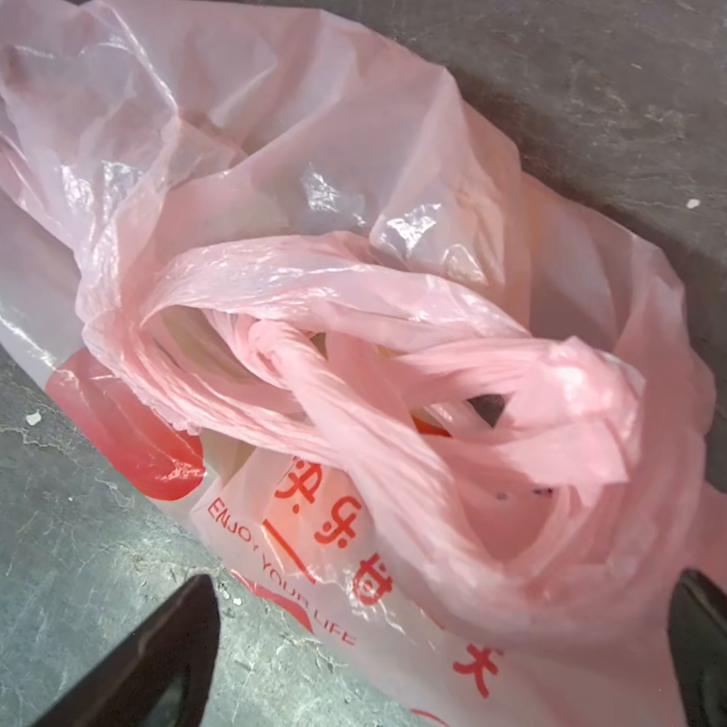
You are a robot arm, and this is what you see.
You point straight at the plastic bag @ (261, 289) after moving five centimetres left and three centimetres up.
